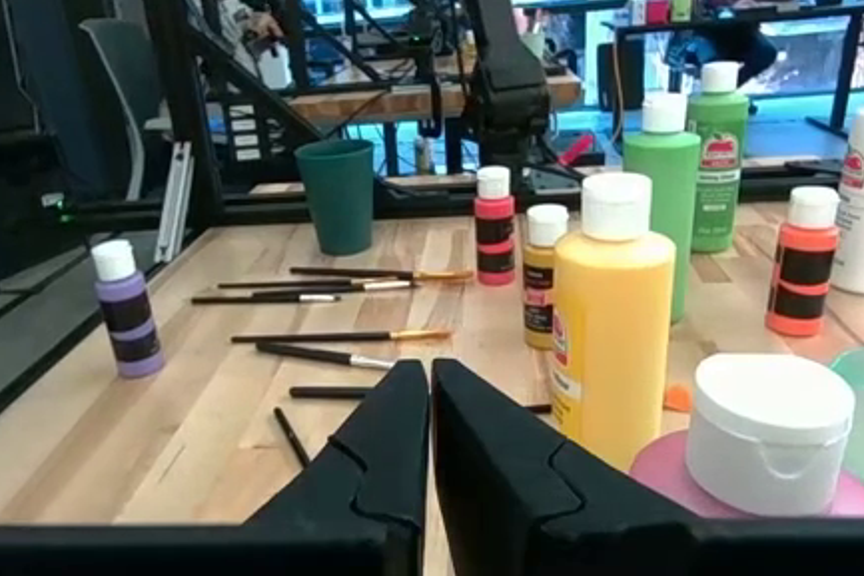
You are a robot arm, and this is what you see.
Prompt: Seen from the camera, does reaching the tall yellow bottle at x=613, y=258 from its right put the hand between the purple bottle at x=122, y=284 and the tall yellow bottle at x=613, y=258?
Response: No

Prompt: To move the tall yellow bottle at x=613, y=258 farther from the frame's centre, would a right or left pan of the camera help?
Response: Left

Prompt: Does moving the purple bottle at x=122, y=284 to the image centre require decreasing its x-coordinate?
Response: No

